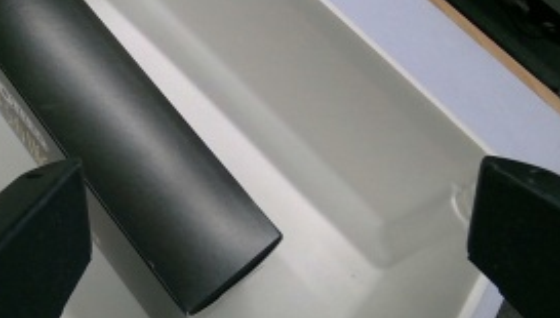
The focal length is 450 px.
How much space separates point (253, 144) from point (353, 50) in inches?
3.11

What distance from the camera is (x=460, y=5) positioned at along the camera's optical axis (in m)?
1.866

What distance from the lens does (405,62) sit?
361 mm

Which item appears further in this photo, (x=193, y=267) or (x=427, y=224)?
(x=427, y=224)

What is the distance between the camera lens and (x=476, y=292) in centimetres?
16.7

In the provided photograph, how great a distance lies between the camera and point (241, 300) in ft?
0.703

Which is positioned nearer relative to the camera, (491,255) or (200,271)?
(491,255)

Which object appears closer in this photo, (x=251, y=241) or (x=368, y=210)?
(x=251, y=241)

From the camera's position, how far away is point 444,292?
0.182 m

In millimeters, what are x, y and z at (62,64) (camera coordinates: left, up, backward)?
(88, 38, -171)

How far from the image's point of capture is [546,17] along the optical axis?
1.892 meters

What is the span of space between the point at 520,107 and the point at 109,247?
1.151 ft

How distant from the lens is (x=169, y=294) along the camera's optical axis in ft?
0.487

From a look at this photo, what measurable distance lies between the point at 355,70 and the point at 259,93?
6.7 cm

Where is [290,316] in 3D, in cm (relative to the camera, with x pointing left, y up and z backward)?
(-0.4, -7.6, -22.0)

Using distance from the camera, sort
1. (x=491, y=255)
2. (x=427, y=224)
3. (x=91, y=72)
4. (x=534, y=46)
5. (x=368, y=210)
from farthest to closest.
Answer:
1. (x=534, y=46)
2. (x=368, y=210)
3. (x=427, y=224)
4. (x=91, y=72)
5. (x=491, y=255)

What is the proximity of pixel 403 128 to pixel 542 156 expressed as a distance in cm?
20.0

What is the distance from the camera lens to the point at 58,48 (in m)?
0.174

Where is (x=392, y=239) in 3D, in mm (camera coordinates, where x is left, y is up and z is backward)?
(-62, -44, -256)

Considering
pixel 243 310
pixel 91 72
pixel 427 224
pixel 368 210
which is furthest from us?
pixel 368 210

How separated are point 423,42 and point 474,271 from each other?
256 millimetres

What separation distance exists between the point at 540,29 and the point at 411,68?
1.915 m

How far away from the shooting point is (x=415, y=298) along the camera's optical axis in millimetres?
197
